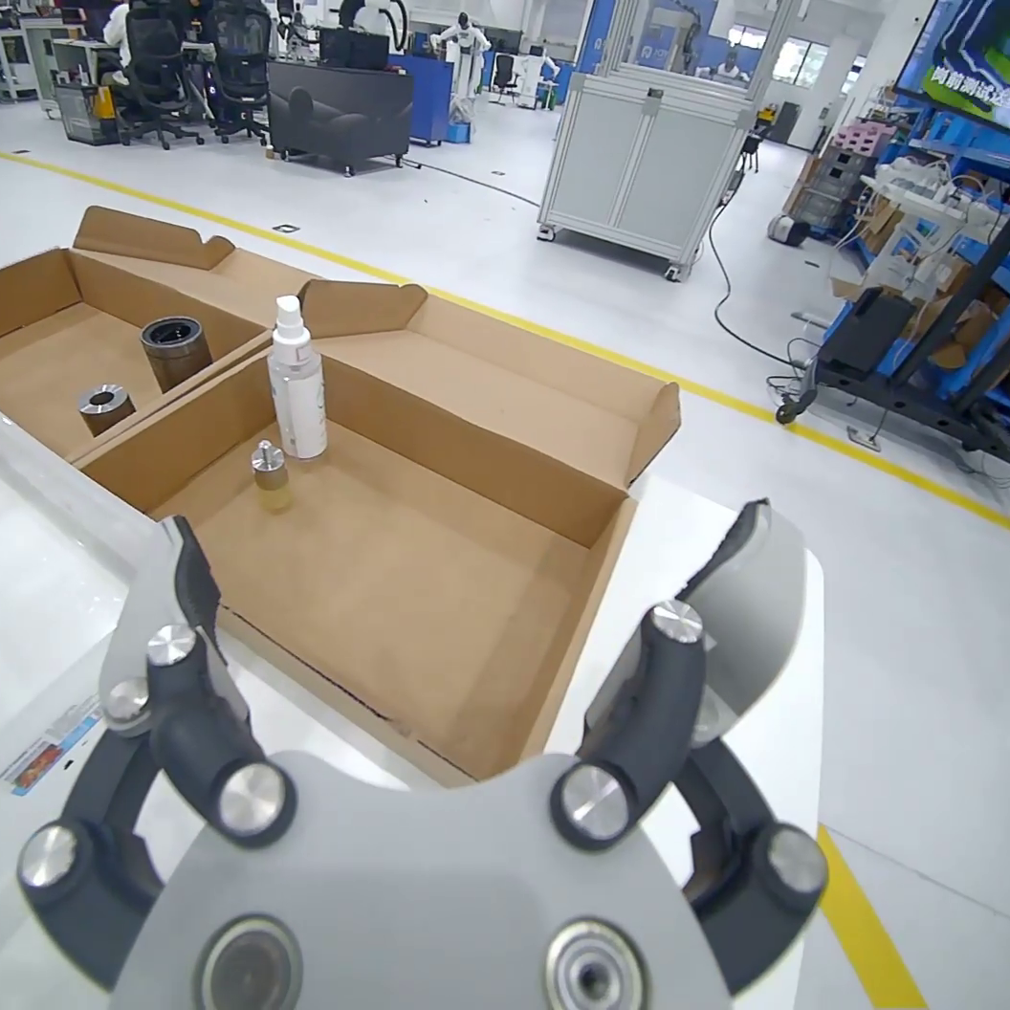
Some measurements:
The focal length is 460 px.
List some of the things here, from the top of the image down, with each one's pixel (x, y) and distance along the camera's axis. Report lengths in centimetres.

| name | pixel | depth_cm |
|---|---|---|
| black office chair | [240, 32] | 356.2 |
| white humanoid robot | [466, 44] | 482.9 |
| white humanoid robot | [530, 66] | 642.1 |
| black office chair | [504, 80] | 651.3 |
| black office chair | [157, 96] | 339.2 |
| dark metal cylinder | [176, 348] | 38.9 |
| white spray bottle | [295, 366] | 34.0 |
| dark metal cylinder | [102, 406] | 35.6 |
| small glass bottle | [271, 473] | 34.5 |
| cardboard box | [438, 577] | 34.7 |

